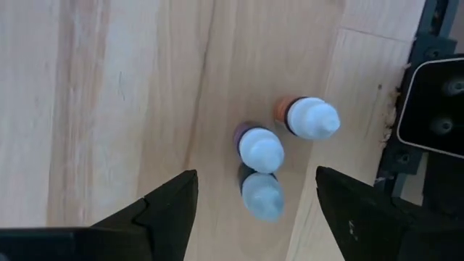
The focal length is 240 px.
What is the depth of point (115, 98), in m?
0.121
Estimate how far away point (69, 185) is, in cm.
12.8
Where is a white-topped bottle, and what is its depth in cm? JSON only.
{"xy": [308, 116], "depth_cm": 9.1}
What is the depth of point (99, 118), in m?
0.123
